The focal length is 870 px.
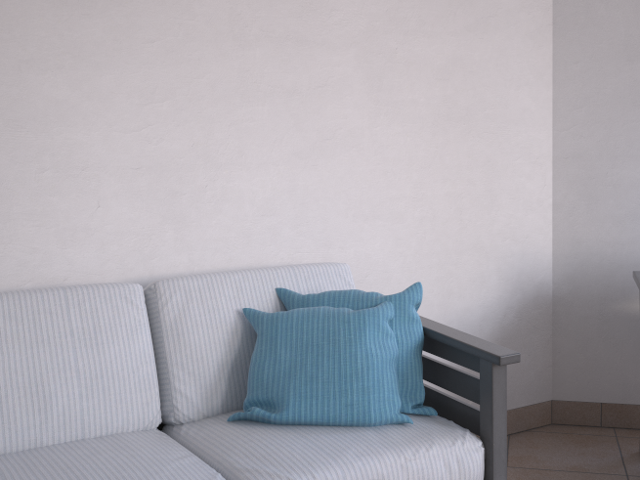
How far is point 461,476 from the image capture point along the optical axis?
217cm

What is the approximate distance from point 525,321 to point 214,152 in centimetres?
146

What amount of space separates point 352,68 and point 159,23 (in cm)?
68

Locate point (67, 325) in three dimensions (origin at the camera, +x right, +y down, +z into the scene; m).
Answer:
(-0.64, 0.21, 2.23)

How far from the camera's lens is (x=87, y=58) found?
2417 millimetres

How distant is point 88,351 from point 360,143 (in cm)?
117

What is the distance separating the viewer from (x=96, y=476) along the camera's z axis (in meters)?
1.92

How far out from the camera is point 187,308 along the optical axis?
2.40 meters

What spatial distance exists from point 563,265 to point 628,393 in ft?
1.83

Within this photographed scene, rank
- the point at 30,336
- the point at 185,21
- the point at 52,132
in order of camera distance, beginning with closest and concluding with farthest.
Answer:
the point at 30,336 → the point at 52,132 → the point at 185,21

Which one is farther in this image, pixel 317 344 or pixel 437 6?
pixel 437 6

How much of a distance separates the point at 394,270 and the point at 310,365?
85cm

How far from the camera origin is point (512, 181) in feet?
10.8

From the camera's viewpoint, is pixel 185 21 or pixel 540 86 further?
pixel 540 86

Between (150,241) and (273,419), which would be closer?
(273,419)

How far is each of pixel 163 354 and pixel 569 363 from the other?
1804mm

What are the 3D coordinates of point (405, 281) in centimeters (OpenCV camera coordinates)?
(30, 14, 307)

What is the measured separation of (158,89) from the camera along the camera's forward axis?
8.31ft

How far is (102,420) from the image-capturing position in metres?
2.21

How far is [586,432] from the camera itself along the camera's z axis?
3.41 metres

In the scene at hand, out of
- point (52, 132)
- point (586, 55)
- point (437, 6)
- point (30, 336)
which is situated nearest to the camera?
point (30, 336)

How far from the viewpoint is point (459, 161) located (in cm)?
315

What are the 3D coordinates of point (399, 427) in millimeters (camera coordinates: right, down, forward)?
(201, 474, 2228)
